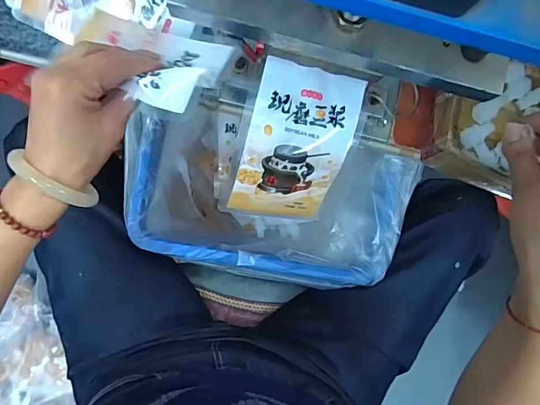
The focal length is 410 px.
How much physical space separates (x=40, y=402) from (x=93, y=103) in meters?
0.830

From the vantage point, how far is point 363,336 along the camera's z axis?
563mm

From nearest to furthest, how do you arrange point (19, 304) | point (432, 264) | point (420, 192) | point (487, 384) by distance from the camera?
point (487, 384) → point (432, 264) → point (420, 192) → point (19, 304)

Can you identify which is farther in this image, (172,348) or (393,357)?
(393,357)

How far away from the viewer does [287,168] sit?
1.258ft

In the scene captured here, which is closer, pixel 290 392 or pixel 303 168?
pixel 303 168

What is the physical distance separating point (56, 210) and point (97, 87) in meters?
0.100

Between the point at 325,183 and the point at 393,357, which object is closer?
the point at 325,183

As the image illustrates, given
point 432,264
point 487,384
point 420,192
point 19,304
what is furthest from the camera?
point 19,304

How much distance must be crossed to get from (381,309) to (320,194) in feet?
0.824

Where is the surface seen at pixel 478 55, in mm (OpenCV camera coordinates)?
(146, -103, 287)

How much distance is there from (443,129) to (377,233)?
7.88 inches

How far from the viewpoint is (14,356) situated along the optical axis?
861 mm

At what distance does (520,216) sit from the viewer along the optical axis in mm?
310

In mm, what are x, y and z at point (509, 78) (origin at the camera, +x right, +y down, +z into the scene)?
(249, -129, 426)

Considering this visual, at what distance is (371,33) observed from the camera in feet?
0.912

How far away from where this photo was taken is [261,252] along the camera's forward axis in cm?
56.6

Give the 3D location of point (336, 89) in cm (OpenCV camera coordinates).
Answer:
(6.0, -10.2, 37.1)

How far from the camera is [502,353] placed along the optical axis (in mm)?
355

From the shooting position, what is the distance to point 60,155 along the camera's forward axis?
0.978 feet

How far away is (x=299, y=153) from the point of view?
37.6 centimetres

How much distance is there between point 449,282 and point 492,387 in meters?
0.235

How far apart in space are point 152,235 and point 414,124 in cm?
36.1
